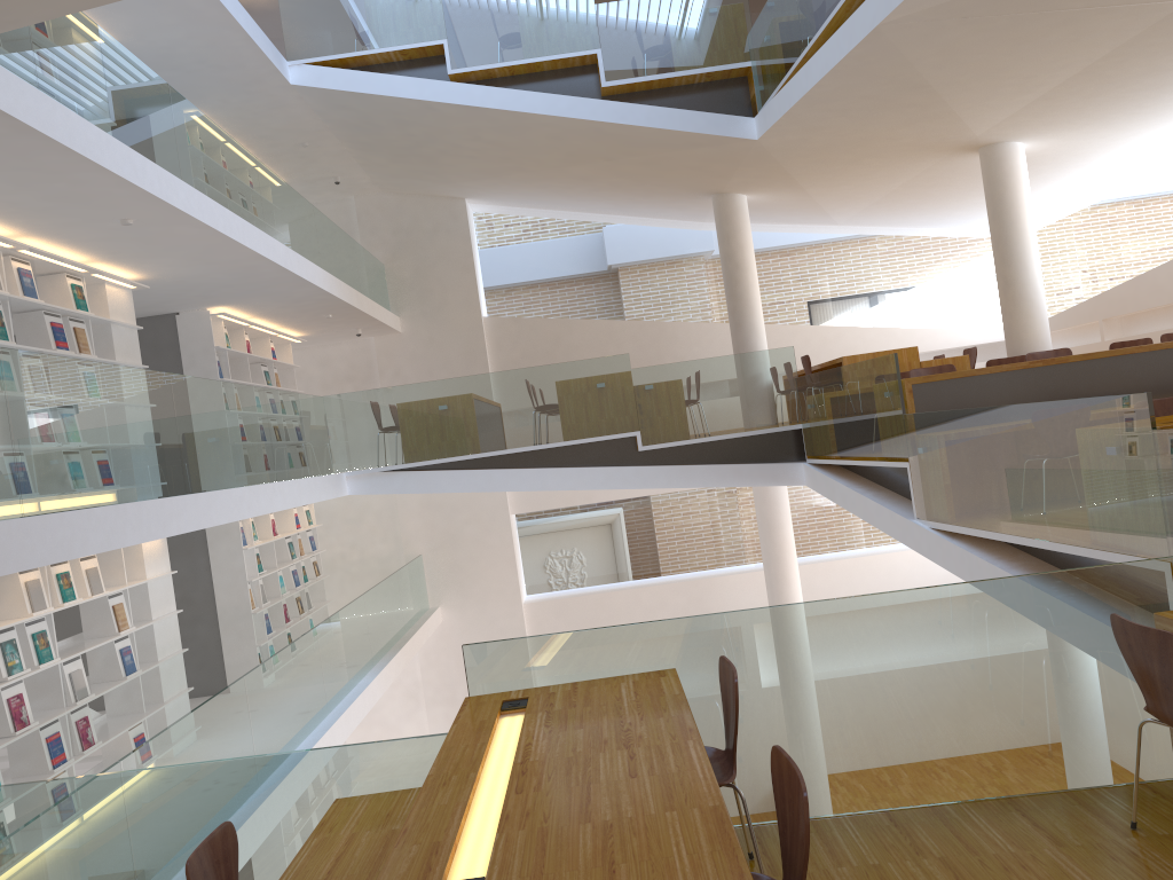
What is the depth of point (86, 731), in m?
6.801
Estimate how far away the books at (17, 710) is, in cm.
610.9
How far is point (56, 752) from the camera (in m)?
6.433
